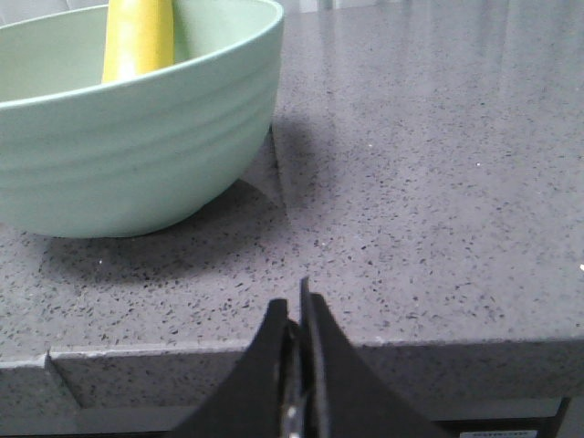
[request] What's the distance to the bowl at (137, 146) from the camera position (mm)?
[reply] 174 millimeters.
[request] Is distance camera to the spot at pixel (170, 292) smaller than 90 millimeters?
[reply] No.
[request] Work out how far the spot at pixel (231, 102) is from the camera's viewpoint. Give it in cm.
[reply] 19.2 centimeters.
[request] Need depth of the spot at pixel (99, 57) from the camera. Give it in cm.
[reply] 31.7 centimeters.
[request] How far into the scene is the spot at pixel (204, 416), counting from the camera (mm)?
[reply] 66 millimeters.
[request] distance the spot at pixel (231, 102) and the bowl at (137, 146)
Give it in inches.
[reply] 1.7 inches.
